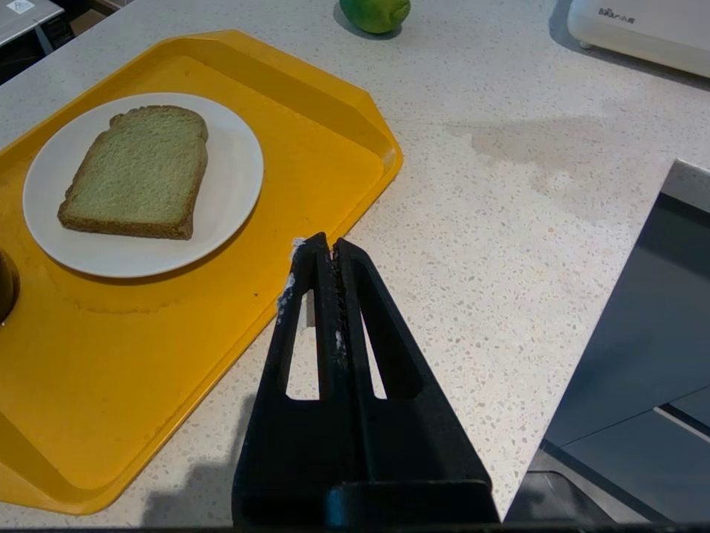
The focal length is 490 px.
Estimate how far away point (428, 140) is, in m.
0.455
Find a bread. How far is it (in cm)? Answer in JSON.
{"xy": [132, 191], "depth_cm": 38.7}
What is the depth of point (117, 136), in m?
0.423
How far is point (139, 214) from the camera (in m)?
0.376
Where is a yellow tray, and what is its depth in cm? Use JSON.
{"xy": [40, 409], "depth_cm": 32.6}
